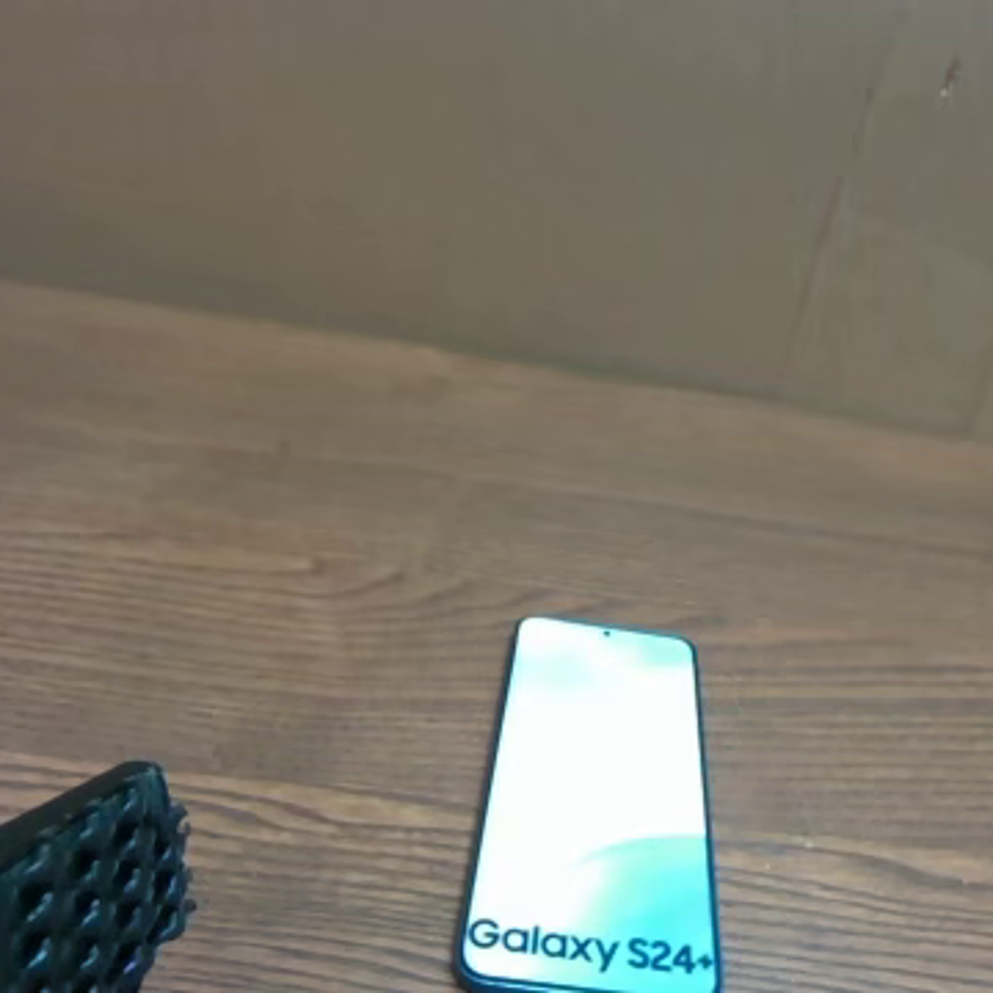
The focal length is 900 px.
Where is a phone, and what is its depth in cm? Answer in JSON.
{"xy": [588, 908], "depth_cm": 26.1}
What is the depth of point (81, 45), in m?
0.530
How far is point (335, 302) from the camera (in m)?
0.606
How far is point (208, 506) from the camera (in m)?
0.410
